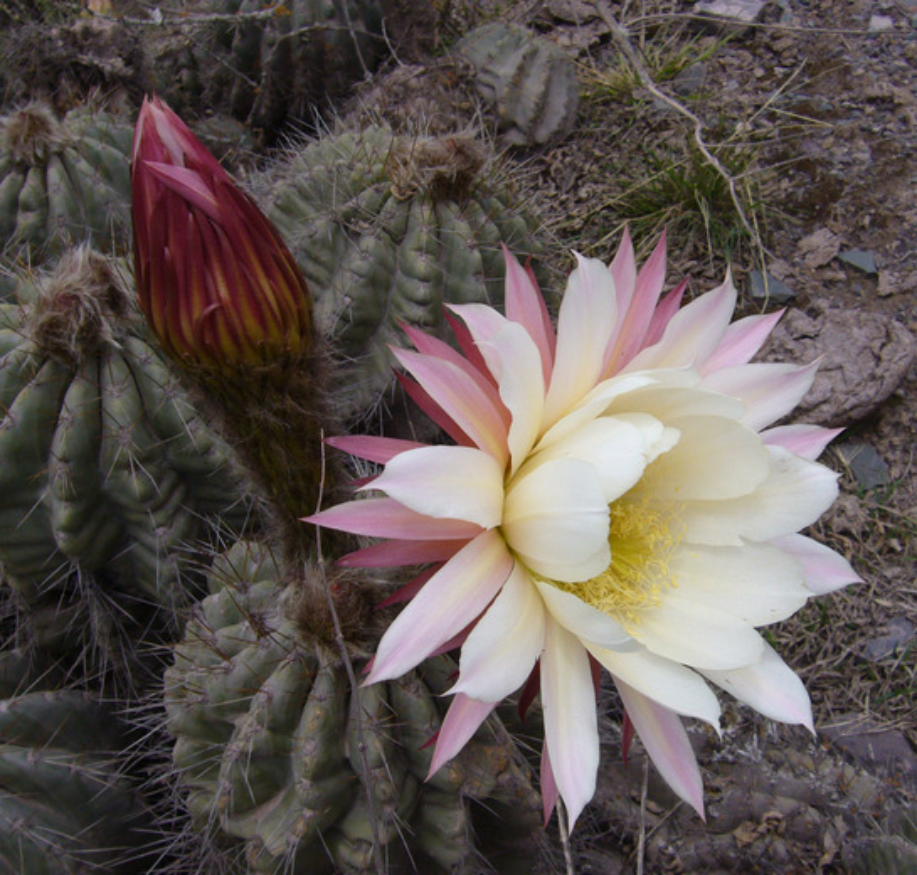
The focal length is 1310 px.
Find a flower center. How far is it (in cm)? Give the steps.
Location: (633, 562)
Endpoints: (608, 615), (663, 505)
Apparent size = √((663 - 608)² + (615 - 505)²) = 123 px
Actual size ≈ 3.0 cm
Depth = focal length · actual size / apparent size = 1310 · 3.0 / 123 = 32.0 cm
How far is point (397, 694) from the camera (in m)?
0.324
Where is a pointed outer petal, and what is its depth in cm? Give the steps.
Location: (569, 717)
Endpoints: (559, 625), (572, 827)
Apparent size = √((572 - 559)² + (827 - 625)²) = 202 px
Actual size ≈ 4.4 cm
Depth = focal length · actual size / apparent size = 1310 · 4.4 / 202 = 28.5 cm
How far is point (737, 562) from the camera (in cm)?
30.9
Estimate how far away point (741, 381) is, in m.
0.315
